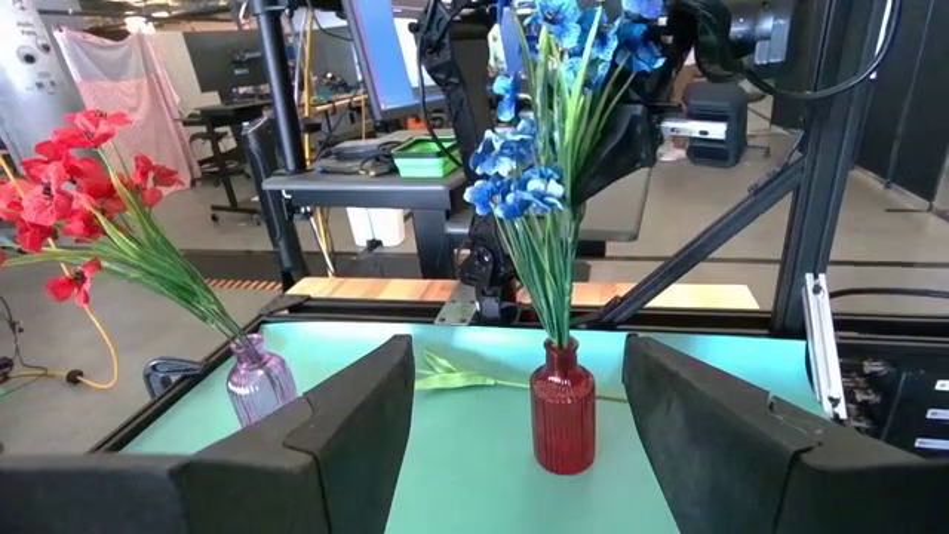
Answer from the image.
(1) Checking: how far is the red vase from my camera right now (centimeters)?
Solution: 41.9
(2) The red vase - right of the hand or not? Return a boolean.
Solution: True
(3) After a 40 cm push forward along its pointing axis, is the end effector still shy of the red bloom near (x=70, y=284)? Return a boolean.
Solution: False
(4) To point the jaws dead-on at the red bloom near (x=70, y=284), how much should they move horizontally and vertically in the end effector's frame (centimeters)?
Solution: 28.1 to the left; 6.0 down
